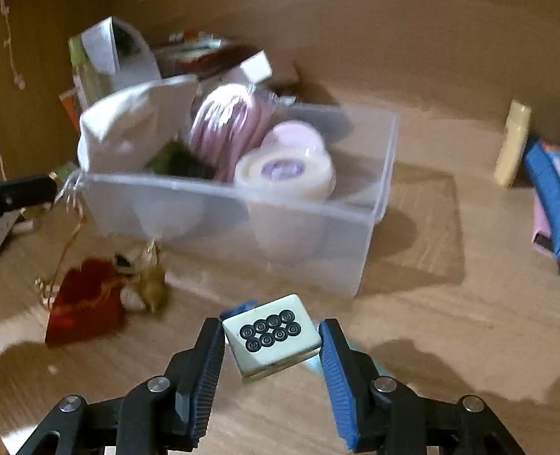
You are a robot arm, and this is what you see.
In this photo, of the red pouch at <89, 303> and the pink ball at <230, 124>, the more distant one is the pink ball.
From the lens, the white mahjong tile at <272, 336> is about 11 cm away.
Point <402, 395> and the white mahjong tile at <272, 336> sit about 6 cm from each other.
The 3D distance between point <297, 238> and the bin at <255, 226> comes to 3 cm.
